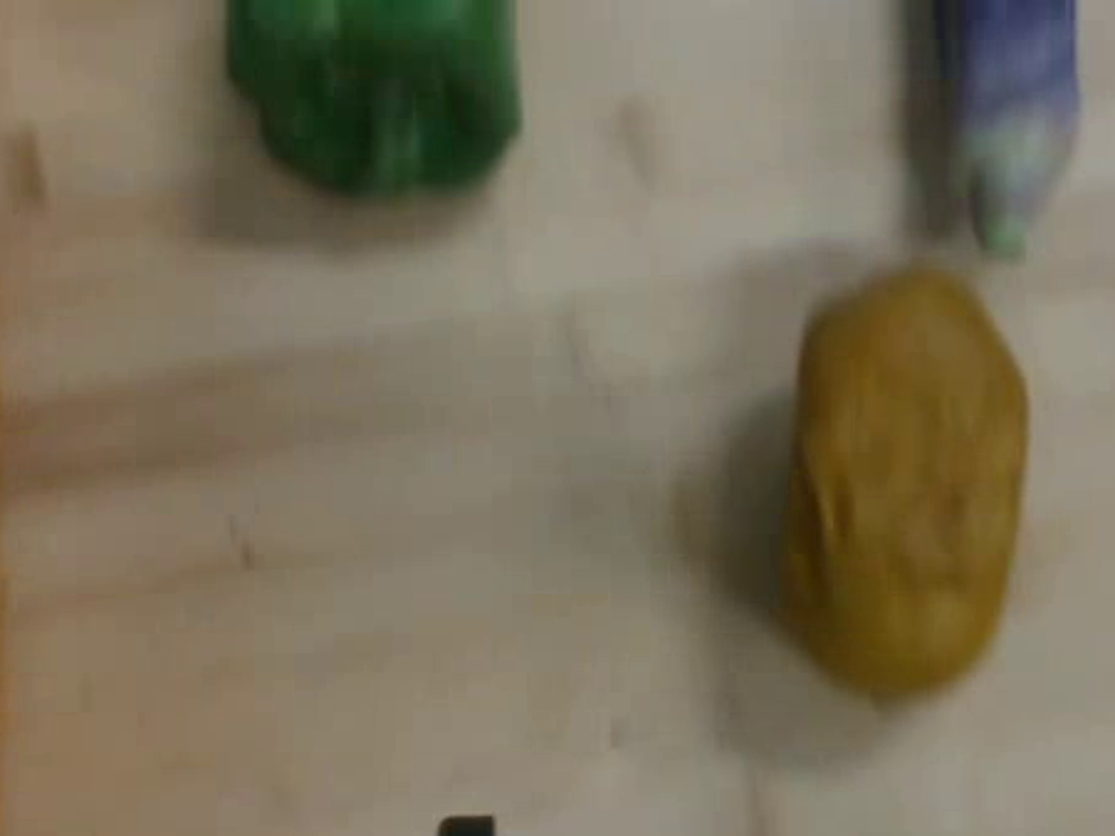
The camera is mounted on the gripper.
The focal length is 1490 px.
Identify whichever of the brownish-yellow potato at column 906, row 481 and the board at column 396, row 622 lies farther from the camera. The board is deeper.
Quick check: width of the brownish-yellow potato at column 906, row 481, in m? About 0.05 m.
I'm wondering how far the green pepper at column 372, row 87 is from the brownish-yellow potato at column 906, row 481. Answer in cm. approx 15 cm
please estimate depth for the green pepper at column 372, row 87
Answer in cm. Roughly 34 cm.
